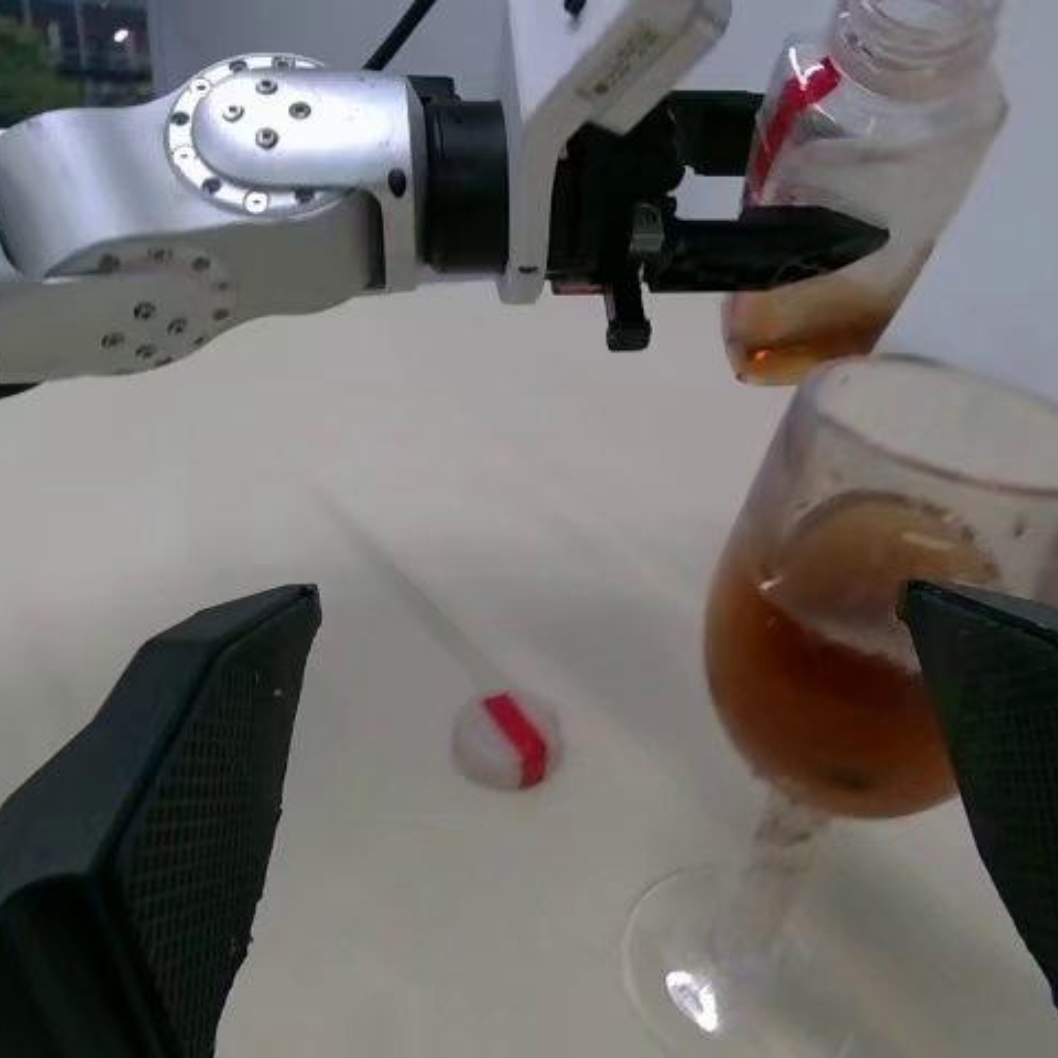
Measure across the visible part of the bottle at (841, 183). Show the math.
Actual span ~ 6.3 cm
Opposite edges: (751, 163), (957, 210)
Apparent span = sqrt((957 - 751)**2 + (210 - 163)**2) = 211 px
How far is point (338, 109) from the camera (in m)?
0.231
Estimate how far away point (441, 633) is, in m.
0.366
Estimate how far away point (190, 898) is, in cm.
6.7
